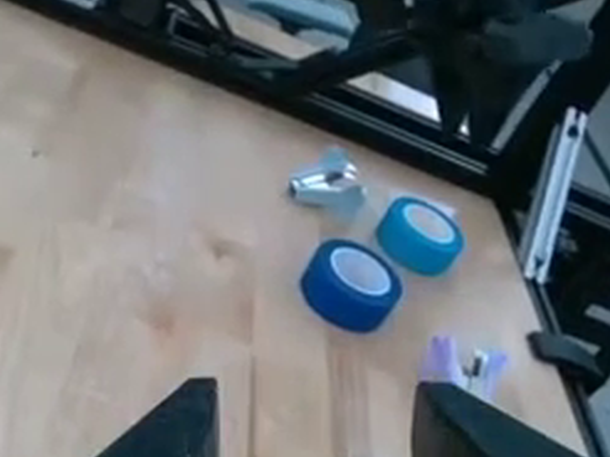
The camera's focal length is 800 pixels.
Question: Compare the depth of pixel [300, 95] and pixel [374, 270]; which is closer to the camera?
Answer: That would be pixel [374, 270].

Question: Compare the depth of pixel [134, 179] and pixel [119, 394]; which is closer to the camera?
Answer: That would be pixel [119, 394].

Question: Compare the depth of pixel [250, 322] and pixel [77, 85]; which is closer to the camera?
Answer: That would be pixel [250, 322].

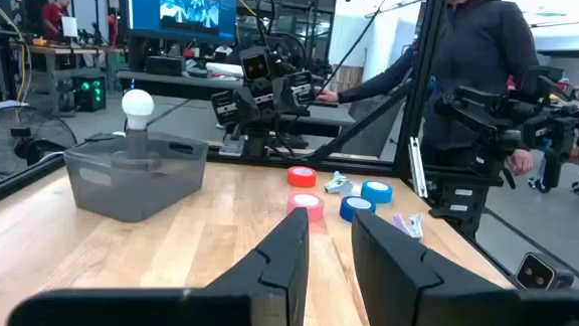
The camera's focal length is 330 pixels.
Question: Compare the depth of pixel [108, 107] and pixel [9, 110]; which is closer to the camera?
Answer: That would be pixel [9, 110].

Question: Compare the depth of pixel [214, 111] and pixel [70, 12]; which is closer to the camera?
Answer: That would be pixel [214, 111].

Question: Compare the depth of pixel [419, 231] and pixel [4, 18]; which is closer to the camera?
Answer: That would be pixel [419, 231].

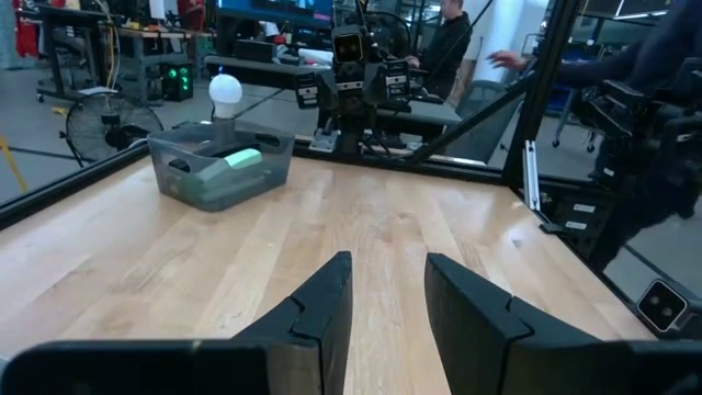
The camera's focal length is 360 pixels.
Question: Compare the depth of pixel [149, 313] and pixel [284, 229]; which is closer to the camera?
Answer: That would be pixel [149, 313].

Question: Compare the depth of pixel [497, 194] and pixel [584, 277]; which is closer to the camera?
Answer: That would be pixel [584, 277].

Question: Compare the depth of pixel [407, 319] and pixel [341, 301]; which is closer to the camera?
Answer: That would be pixel [341, 301].

